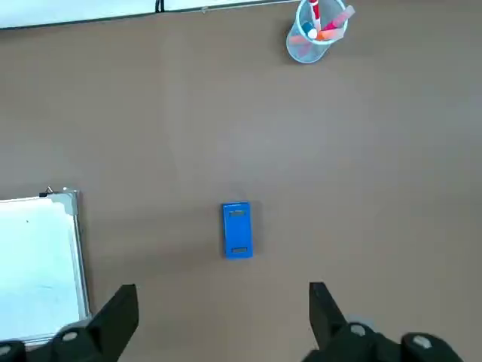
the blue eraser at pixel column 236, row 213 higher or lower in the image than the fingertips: higher
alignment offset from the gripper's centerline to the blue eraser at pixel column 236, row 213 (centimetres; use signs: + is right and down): [-0.3, 5.1]
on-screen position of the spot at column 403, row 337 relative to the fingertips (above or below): below
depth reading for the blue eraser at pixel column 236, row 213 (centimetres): 56.1
